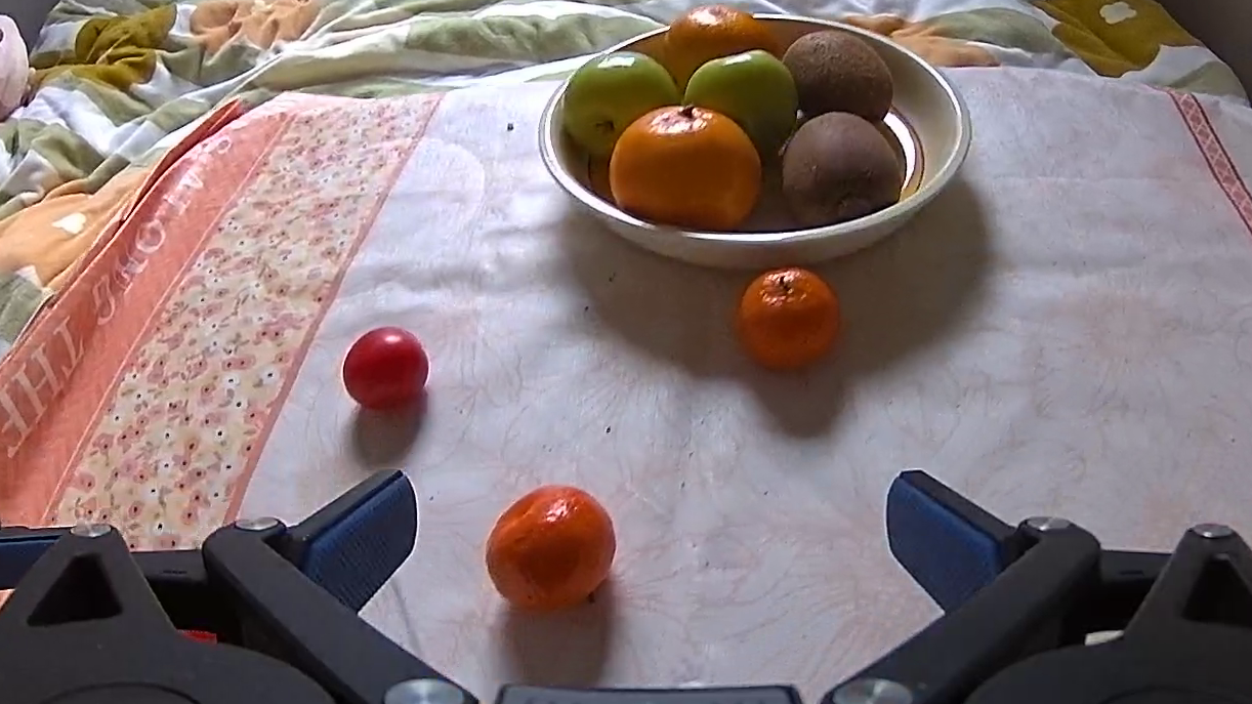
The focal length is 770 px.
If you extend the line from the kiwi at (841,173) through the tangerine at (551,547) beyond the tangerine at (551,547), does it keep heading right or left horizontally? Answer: Left
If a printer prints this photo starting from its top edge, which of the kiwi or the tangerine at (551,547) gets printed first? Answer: The kiwi
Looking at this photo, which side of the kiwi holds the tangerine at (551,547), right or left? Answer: Left
